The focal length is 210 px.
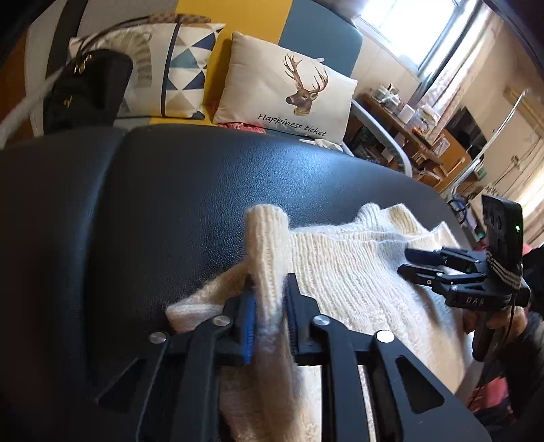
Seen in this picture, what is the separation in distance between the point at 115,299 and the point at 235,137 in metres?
0.227

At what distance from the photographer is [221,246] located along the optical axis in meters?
0.163

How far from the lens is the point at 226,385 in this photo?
9.0cm

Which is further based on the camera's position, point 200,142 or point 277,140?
point 277,140

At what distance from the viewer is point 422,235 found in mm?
259

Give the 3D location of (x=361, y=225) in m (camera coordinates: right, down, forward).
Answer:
(0.102, -0.003, 0.215)

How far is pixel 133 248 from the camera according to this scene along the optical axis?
0.441 ft

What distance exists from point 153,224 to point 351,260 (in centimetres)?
17.1

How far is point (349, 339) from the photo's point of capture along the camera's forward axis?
0.066m

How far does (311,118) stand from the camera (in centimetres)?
65.2

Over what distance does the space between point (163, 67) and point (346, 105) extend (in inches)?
25.67

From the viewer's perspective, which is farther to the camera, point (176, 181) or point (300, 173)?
point (300, 173)

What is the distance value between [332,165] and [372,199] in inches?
3.18

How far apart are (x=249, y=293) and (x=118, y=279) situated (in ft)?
0.321

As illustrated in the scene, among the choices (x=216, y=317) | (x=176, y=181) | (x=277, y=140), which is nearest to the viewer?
(x=216, y=317)

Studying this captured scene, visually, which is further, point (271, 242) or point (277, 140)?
point (277, 140)

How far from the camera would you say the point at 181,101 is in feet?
1.600

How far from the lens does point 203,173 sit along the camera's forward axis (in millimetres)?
198

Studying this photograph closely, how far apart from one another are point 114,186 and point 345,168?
12.37 inches

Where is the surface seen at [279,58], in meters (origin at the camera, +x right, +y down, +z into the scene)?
(0.034, -0.524, 0.493)

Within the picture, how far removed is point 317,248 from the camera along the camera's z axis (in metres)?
0.169

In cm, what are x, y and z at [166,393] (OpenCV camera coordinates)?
(-3.6, 5.8, 4.9)

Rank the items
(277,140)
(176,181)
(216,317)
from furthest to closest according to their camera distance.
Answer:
(277,140) → (176,181) → (216,317)
